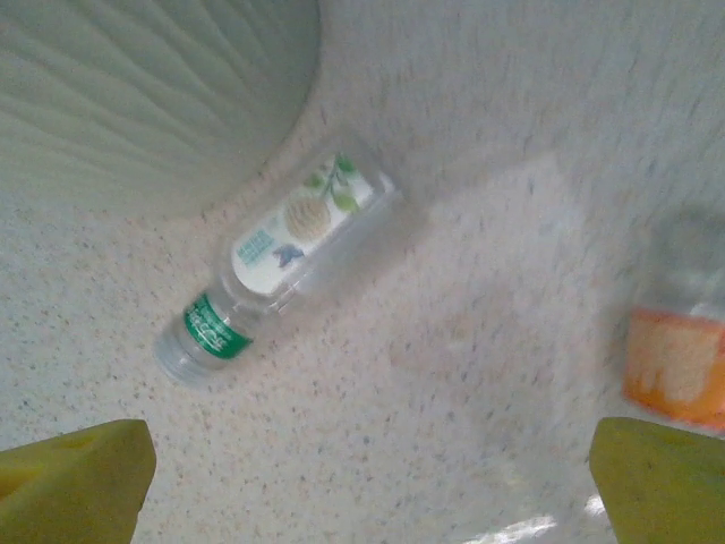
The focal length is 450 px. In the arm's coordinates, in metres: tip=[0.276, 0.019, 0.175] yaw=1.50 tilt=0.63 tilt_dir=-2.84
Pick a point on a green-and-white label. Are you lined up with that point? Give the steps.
Green-and-white label: at (207, 329)
Where the gripper would land if it went straight down: (441, 372)
Offset right in the picture: about -0.114 m
Offset up in the picture: about 0.024 m
Picture right, in the arm's axes = (cos(yaw), sin(yaw)) = (cos(1.50), sin(1.50)) = (0.071, 0.997)
Picture up, in the arm's axes = (-sin(yaw), cos(yaw)) = (-0.997, 0.071)
Move = offset right * picture right + offset up * picture up = -0.114 * (0.071, 0.997) + 0.024 * (-0.997, 0.071) = (-0.032, -0.112) m
Goal = tip + move = (0.276, 0.019) + (-0.032, -0.112) = (0.244, -0.093) m
Distance to move = sqrt((-0.032)^2 + (-0.112)^2) = 0.116 m
Lined up (within 0.02 m)? 0.116 >= 0.02, so no
